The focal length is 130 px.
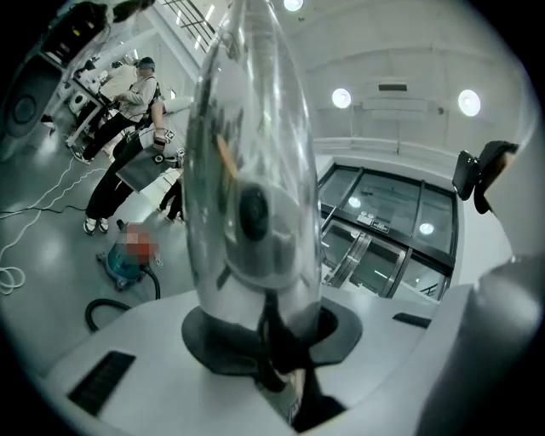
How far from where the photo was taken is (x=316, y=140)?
405.3 cm

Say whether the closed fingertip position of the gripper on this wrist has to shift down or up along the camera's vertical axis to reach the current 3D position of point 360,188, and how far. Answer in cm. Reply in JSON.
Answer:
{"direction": "up", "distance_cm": 79.4}

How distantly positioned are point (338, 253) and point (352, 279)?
1.853ft

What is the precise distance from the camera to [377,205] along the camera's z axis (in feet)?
8.351

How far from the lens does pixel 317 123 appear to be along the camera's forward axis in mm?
4097

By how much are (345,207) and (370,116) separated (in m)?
2.830

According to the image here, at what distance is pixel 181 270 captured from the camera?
5.195ft

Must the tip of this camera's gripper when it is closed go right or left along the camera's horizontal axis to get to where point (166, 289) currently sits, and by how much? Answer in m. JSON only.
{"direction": "left", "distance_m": 1.138}

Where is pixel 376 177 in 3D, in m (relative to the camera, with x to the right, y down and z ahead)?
(3.004, -1.090, 2.999)

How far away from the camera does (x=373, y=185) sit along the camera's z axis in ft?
9.600

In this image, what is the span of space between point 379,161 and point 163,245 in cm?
515.9

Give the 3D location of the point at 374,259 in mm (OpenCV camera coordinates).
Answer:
(1825, 776, 1870)

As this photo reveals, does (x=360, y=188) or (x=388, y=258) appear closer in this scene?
(x=388, y=258)

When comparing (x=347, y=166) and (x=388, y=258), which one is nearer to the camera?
(x=388, y=258)

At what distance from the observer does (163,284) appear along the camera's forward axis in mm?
1063

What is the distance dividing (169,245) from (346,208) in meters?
3.794

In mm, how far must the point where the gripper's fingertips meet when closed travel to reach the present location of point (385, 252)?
2727

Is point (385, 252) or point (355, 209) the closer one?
point (385, 252)

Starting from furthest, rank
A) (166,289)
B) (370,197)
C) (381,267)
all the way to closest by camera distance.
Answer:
(370,197) → (381,267) → (166,289)

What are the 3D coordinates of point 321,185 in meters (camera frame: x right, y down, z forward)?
(1.563, -0.954, 3.822)

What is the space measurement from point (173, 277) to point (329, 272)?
245.8 centimetres

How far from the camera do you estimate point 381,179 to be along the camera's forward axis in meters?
2.883

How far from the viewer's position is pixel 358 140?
2.995 metres

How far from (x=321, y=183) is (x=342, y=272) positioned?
2715 millimetres

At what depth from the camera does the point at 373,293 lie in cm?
156.2

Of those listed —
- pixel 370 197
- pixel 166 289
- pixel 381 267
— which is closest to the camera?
pixel 166 289

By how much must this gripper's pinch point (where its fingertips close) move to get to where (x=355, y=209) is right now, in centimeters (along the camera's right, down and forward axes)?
(202.6, -21.4, 268.7)
